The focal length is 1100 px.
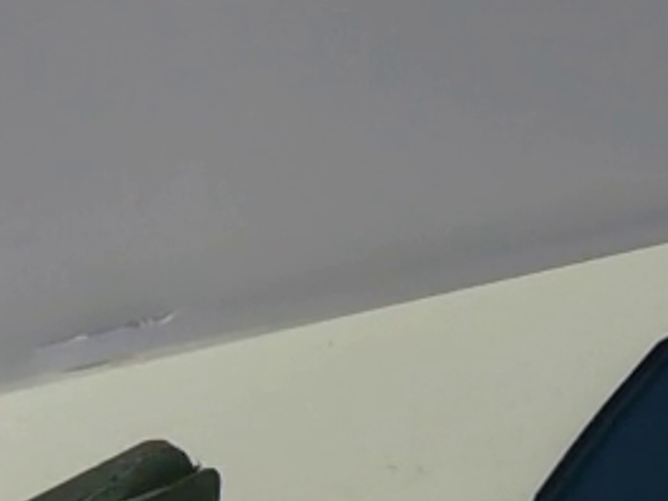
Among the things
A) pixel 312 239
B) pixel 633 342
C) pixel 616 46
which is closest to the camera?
pixel 633 342

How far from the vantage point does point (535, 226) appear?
31.17 inches

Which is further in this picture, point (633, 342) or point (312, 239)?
point (312, 239)

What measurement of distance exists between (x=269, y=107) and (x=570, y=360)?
0.254 metres

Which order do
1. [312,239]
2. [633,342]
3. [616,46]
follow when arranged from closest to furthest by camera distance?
1. [633,342]
2. [616,46]
3. [312,239]

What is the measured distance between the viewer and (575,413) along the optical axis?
2.086 feet

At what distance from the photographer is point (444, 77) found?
732 millimetres

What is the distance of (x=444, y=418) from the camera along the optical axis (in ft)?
2.175

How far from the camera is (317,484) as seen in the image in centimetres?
64.1

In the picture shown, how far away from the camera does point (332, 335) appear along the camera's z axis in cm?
76.5

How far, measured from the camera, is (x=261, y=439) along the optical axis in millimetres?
690

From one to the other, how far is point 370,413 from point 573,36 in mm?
279

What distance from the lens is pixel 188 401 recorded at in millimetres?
739

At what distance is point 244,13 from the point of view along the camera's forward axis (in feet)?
2.323

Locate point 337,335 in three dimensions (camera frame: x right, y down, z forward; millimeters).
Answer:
(5, 58, 764)

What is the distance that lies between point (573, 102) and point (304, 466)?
0.304 m

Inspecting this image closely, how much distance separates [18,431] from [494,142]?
366mm

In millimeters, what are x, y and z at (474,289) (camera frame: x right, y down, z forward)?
(100, 28, 774)

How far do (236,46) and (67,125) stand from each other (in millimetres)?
119

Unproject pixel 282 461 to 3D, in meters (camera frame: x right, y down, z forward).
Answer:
(-0.029, 0.126, 0.666)

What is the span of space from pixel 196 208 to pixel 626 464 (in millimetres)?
346

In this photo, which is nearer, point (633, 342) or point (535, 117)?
point (633, 342)

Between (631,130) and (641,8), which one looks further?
(631,130)
